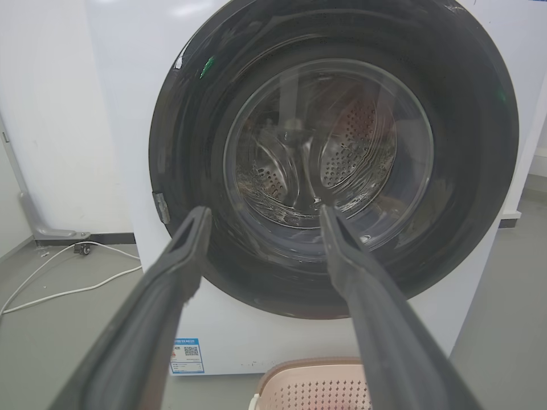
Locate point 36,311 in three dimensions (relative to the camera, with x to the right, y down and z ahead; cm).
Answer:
(-70.6, 31.8, 81.6)

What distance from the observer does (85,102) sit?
0.900 m

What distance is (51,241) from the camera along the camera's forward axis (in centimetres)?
109.7

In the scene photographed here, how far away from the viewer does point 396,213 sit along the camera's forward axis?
1.511 feet

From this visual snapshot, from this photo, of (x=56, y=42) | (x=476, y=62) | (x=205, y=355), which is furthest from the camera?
(x=56, y=42)

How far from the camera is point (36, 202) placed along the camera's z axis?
1.047 meters

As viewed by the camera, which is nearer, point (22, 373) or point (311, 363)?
point (311, 363)

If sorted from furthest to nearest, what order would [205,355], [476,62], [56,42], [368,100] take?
[56,42]
[205,355]
[368,100]
[476,62]

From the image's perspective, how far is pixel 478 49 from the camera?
304 millimetres

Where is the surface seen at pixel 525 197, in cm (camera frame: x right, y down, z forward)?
(128.2, -3.9, 140.0)

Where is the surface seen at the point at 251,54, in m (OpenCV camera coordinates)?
(-0.026, -0.178, 0.324)

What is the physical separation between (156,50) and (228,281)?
341 millimetres

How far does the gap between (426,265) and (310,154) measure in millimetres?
250

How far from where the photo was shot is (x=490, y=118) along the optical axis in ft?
1.123

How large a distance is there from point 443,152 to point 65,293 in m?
1.081

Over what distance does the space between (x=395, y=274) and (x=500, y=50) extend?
0.344 meters

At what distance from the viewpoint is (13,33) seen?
80.0 cm

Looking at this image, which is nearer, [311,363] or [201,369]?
[311,363]

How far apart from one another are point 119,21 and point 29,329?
2.836ft

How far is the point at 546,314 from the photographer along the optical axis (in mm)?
756

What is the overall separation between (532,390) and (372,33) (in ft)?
2.594

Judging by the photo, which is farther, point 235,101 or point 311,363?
point 311,363

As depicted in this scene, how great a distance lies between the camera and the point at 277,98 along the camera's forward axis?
1.267 feet
